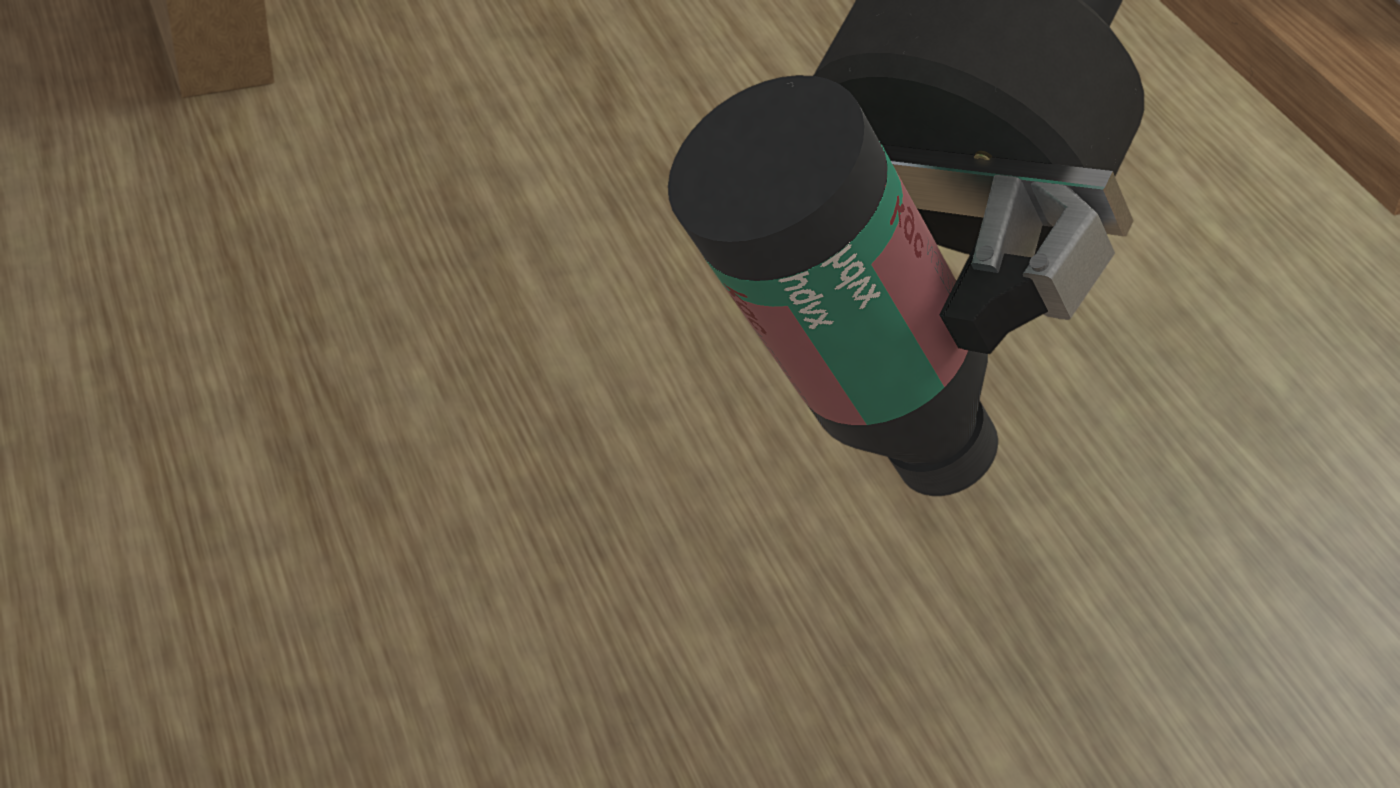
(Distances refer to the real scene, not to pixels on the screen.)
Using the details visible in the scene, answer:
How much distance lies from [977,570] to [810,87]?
142.5 cm

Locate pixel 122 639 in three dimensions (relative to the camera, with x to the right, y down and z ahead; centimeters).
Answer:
(-51.5, 21.9, 174.7)

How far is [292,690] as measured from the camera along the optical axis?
5.607 feet

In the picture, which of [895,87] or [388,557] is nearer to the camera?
[895,87]

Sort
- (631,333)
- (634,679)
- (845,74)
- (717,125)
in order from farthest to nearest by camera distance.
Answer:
(631,333) > (634,679) > (845,74) > (717,125)

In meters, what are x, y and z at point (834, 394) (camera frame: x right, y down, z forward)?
(0.034, 0.000, 0.492)

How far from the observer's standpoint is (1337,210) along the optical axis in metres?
2.328

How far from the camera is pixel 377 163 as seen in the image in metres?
2.333

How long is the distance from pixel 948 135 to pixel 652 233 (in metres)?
1.747

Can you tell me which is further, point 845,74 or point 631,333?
point 631,333

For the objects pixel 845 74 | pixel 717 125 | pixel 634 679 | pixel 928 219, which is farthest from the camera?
pixel 634 679

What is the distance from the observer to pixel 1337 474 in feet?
6.466

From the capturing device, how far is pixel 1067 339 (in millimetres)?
2122

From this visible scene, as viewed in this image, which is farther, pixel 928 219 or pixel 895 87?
pixel 928 219

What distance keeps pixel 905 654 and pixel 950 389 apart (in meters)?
1.295

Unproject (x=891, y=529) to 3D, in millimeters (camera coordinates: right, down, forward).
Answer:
(184, 130, 1888)

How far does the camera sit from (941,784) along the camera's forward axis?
165.6 cm

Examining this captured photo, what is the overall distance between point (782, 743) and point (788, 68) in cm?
111.3

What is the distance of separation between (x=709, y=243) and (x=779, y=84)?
0.152ft

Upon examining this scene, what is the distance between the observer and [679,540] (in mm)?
1867

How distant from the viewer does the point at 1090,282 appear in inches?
19.19

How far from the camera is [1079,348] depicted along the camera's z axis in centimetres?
211.1

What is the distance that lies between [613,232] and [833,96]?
1792mm
